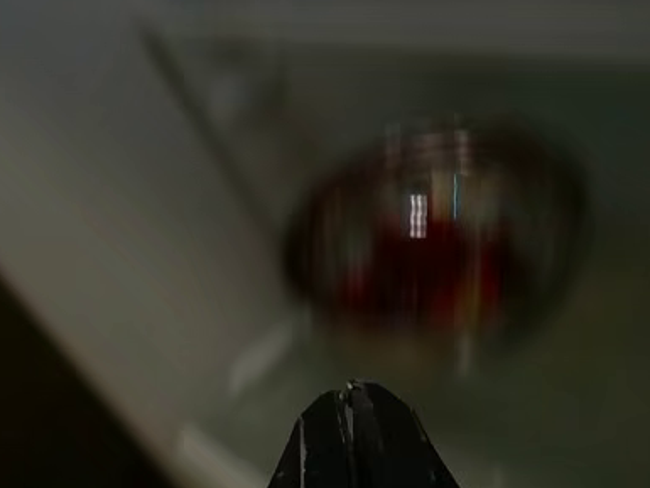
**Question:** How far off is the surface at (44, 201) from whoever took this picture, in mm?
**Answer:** That's 337 mm.

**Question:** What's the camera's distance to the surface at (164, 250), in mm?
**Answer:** Depth: 389 mm.

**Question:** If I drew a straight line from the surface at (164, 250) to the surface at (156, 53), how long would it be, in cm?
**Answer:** Looks like 11 cm.

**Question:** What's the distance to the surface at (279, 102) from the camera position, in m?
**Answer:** It's roughly 0.40 m from the lens.

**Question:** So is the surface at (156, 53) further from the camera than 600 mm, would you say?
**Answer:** No

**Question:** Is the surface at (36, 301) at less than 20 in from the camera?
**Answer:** Yes

